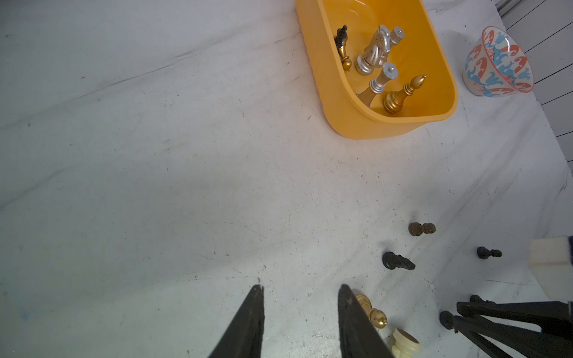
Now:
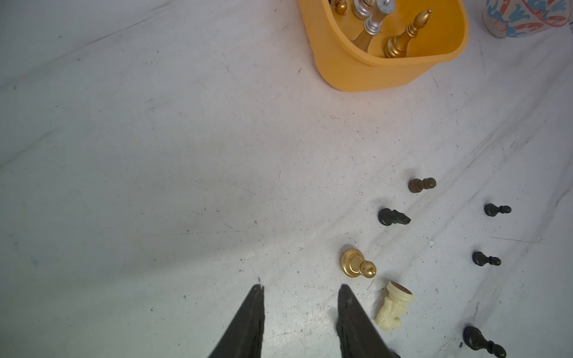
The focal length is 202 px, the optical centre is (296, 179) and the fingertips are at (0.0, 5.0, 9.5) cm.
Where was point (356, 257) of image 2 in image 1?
[364, 304]
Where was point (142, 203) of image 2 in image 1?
[150, 247]
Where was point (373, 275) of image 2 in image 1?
[384, 326]
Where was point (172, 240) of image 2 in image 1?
[179, 287]
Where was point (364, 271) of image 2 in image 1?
[375, 321]
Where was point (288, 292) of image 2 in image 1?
[296, 343]
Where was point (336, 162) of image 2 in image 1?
[343, 205]
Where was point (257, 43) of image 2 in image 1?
[271, 91]
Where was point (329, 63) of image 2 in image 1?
[337, 114]
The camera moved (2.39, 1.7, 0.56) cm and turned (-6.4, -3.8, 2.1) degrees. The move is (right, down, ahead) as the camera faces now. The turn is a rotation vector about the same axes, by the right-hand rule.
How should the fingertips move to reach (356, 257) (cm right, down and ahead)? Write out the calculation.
Match in image 1: (364, 304)
Lens distortion: small
Without the rotation = (364, 304) rotated by (6.4, 3.8, -2.1) degrees = (379, 275)
Disparity in x = 379 - 356 = 23 px
Pixels from centre = 379 - 296 = 83 px
Depth = (focal length * move right - pixels from centre * move ahead) / disparity = (202 * 2.39 - 83 * 0.56) / 23 = (482.78 - 46.48) / 23 = 436.3 / 23 = 19.0 cm
Right of the camera ~ 5.6 cm
Down from the camera ~ 6.9 cm
From the fingertips = (right, down, depth) - fingertips = (5.6, 6.9, 19.0) - (0.0, 5.0, 9.5) = (5.6, 1.9, 9.5) cm
Between the fingers? no
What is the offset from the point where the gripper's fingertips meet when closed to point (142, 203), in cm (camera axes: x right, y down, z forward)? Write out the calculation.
Match in image 1: (150, 247)
Lens distortion: small
Without the rotation = (150, 247) rotated by (6.4, 3.8, -2.1) degrees = (175, 225)
Disparity in x = 175 - 142 = 33 px
Pixels from centre = 175 - 296 = -121 px
Depth = (focal length * move right - pixels from centre * move ahead) / disparity = (202 * 2.39 - (-121) * 0.56) / 33 = (482.78 - (-67.76)) / 33 = 550.54 / 33 = 16.7 cm
Right of the camera ~ -12.8 cm
Down from the camera ~ 1.8 cm
From the fingertips = (right, down, depth) - fingertips = (-12.8, 1.8, 16.7) - (0.0, 5.0, 9.5) = (-12.8, -3.2, 7.2) cm
Between the fingers? no
